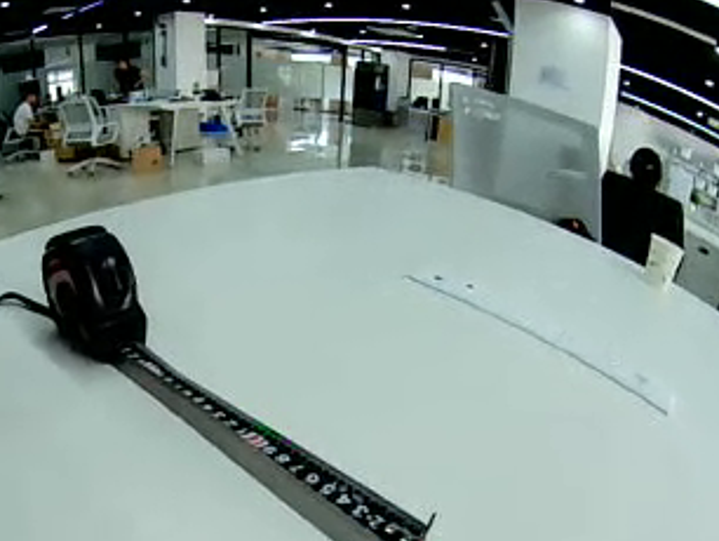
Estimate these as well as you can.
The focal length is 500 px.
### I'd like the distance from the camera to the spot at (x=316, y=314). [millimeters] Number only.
371

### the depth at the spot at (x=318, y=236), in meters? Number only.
0.533

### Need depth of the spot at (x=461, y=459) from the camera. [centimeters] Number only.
25.0

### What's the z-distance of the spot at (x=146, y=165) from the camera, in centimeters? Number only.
437.2

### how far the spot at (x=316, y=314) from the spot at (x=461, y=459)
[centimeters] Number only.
16.4

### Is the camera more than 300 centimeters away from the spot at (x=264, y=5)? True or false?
true

